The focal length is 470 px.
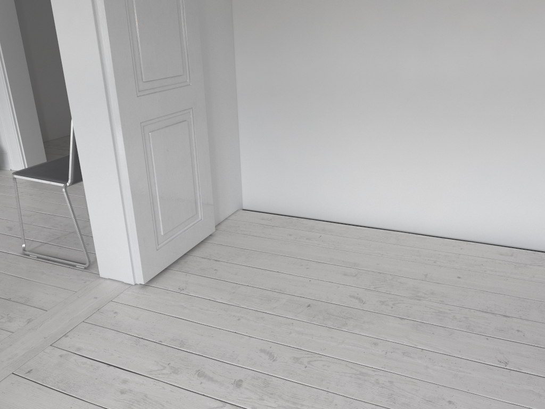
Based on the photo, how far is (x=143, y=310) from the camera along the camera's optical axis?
2079 millimetres

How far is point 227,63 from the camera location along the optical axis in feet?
9.29

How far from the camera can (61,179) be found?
2429 millimetres

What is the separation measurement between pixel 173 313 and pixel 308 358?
0.64 meters

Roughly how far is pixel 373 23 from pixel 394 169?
810 mm

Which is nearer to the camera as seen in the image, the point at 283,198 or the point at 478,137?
the point at 478,137

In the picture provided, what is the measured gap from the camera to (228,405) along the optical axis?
155cm

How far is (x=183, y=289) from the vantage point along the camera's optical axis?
7.33ft

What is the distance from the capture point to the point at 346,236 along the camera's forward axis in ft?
8.98

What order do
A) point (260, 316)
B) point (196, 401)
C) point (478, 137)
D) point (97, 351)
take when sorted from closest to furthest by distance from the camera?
1. point (196, 401)
2. point (97, 351)
3. point (260, 316)
4. point (478, 137)

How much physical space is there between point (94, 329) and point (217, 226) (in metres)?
1.12

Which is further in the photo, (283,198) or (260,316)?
(283,198)

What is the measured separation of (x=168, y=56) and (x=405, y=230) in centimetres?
166

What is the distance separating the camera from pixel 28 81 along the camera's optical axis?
13.5 feet

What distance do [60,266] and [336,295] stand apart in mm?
1453

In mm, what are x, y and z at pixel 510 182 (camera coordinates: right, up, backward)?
(1258, 105, -2498)

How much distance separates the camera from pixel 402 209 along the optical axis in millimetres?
2787

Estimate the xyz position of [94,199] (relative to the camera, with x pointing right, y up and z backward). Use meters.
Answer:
(-0.83, 0.01, -2.20)

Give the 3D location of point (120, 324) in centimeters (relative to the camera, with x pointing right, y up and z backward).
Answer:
(-64, -51, -199)

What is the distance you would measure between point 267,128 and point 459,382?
1861mm

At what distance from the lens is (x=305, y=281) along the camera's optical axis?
89.5 inches

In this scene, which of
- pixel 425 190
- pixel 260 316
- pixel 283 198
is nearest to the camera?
pixel 260 316

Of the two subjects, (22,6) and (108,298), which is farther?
(22,6)
